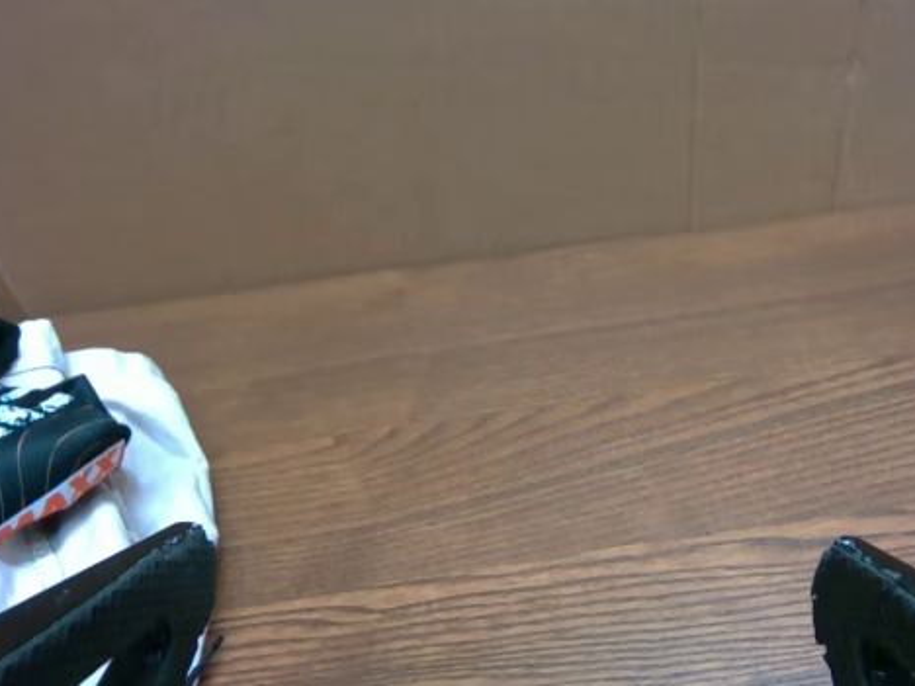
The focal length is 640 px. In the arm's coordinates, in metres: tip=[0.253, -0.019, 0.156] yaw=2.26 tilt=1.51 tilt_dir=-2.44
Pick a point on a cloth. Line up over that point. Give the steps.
Cloth: at (155, 497)
Where the gripper would land: below the image
Error right in the image ≈ -0.207 m
Error up in the image ≈ 0.180 m
Image right, in the arm's axes = (cos(yaw), sin(yaw)) = (cos(2.26), sin(2.26)) = (-0.636, 0.772)
Image up, in the arm's axes = (-sin(yaw), cos(yaw)) = (-0.772, -0.636)
Move = error right * image right + error up * image up = -0.207 * (-0.636, 0.772) + 0.180 * (-0.772, -0.636) = (-0.007, -0.274) m
Target = tip + move = (0.253, -0.019) + (-0.007, -0.274) = (0.246, -0.293) m
Distance to move = sqrt((-0.007)^2 + (-0.274)^2) = 0.274 m
Lined up to begin with (within 0.02 m)? 0.274 >= 0.02, so no
